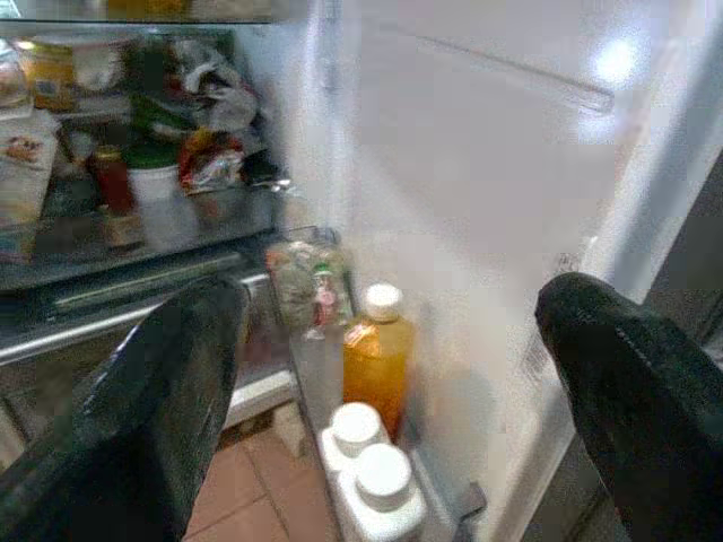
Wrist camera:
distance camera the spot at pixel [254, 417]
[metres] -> 0.951 metres
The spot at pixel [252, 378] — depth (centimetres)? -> 89.4 centimetres
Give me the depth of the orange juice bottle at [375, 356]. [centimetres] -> 38.2 centimetres
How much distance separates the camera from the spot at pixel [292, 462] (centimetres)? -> 90.2 centimetres
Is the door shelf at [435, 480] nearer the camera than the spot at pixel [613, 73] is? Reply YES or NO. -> NO
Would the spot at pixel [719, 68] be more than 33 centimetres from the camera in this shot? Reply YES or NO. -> NO
